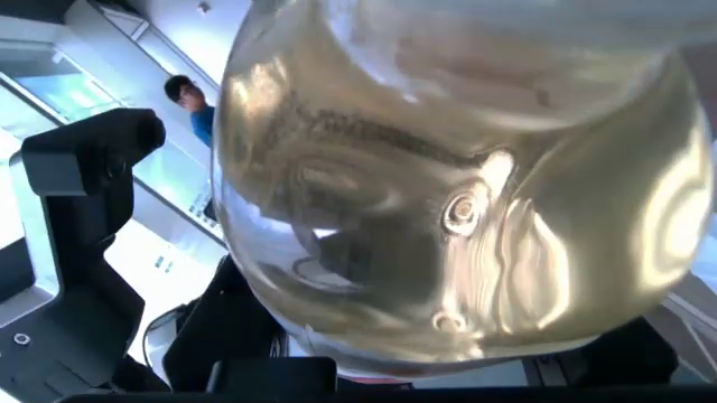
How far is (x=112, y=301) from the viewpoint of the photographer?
0.25m

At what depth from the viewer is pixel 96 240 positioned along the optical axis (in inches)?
8.91

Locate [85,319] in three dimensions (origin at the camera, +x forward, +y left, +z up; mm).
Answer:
(239, 181, -81)

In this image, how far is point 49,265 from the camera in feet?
0.70

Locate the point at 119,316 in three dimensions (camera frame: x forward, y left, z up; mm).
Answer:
(255, 169, -84)

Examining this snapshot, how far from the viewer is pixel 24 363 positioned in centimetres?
23.7

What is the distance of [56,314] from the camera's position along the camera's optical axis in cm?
22.8

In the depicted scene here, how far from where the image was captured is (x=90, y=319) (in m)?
0.24

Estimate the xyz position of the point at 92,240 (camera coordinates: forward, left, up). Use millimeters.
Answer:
(224, 165, -26)

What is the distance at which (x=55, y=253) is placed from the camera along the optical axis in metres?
0.21

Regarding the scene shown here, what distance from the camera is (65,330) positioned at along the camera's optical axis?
0.765 feet

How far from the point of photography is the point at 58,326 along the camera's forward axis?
231mm
